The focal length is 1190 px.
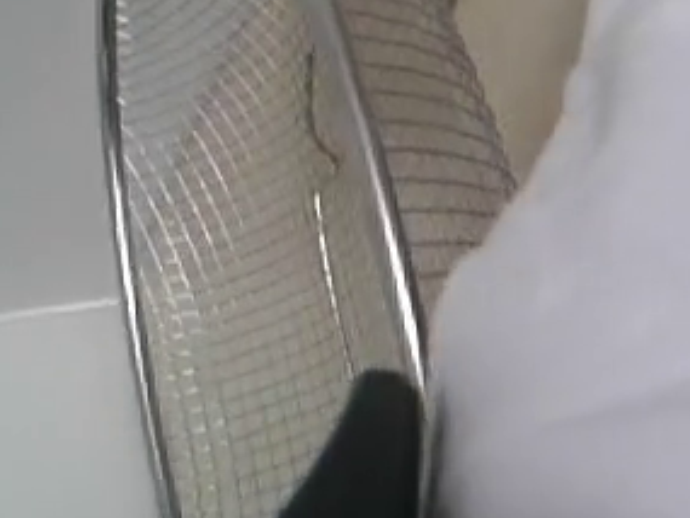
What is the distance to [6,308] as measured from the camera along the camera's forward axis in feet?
2.262

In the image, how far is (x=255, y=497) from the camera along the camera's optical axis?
1.278ft

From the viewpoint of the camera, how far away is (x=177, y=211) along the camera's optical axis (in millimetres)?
412

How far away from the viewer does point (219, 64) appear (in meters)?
0.415

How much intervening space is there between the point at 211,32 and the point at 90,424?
0.354m

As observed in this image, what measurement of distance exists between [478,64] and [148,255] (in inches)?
6.07

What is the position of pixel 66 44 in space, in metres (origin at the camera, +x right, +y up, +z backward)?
(-0.103, 0.080, -0.449)

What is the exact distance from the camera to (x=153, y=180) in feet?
1.345

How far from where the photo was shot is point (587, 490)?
0.094 metres

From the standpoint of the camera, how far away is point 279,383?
0.403 m

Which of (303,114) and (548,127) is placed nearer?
(548,127)

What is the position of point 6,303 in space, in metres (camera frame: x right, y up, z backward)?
(-0.184, -0.023, -0.683)

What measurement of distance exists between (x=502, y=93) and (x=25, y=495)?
0.473 metres

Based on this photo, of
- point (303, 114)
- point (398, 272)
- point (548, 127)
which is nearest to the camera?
point (398, 272)

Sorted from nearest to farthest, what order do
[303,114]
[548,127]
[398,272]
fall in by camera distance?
[398,272]
[548,127]
[303,114]

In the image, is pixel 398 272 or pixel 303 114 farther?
pixel 303 114

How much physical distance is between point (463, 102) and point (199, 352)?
0.529 feet

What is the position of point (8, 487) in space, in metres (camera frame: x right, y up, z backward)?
(-0.178, -0.121, -0.679)

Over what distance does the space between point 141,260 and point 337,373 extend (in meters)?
0.077

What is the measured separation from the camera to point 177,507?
38.9 cm

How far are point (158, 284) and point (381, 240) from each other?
208mm

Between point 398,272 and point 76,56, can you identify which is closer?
point 398,272

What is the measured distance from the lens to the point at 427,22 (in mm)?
293
